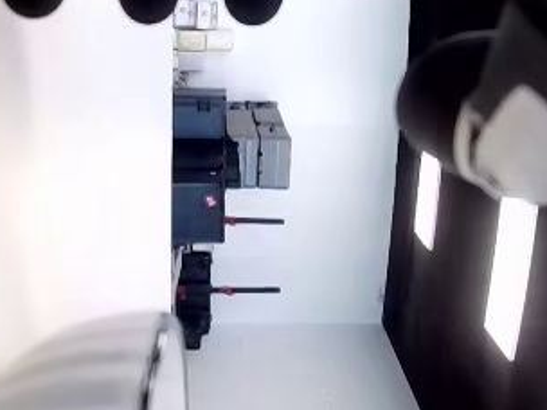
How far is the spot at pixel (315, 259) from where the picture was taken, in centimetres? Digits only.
327
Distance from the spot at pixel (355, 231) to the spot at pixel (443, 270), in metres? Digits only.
0.65
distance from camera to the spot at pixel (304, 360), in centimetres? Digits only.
295
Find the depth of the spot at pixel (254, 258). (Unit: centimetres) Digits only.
326
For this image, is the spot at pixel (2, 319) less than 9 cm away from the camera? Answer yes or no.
No
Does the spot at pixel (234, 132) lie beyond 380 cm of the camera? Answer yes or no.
No
